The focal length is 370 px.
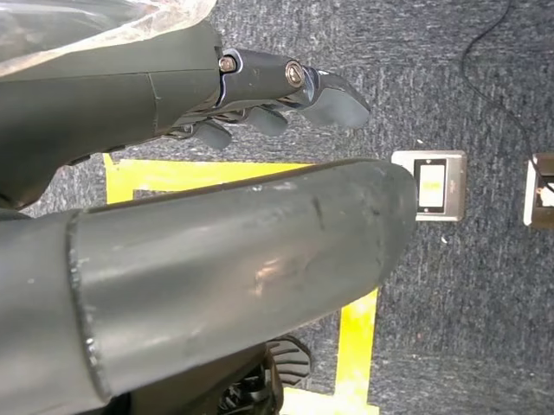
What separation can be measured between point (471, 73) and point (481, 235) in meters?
0.270

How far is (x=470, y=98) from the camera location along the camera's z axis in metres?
0.616

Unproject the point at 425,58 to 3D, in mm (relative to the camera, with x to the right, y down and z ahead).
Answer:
(247, -249, 624)

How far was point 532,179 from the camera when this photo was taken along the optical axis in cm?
60.9

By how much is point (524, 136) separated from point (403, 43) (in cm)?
24.8

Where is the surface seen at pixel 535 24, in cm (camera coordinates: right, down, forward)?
(40.6, -28.8, 58.8)

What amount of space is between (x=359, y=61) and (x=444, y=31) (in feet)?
0.465

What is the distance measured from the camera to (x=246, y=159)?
0.698 meters

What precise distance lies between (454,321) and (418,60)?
45.6 centimetres

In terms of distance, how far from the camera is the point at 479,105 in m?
0.614

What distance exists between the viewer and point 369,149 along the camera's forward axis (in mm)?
657

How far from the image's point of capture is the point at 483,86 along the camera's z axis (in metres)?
0.610

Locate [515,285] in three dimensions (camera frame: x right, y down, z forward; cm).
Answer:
(40.7, 13.4, 63.4)

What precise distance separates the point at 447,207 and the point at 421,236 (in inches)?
2.60

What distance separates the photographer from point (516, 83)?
23.65 inches

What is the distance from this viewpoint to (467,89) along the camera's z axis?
0.616 meters

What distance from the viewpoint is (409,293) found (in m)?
0.672

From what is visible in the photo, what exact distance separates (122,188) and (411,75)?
1.912 ft
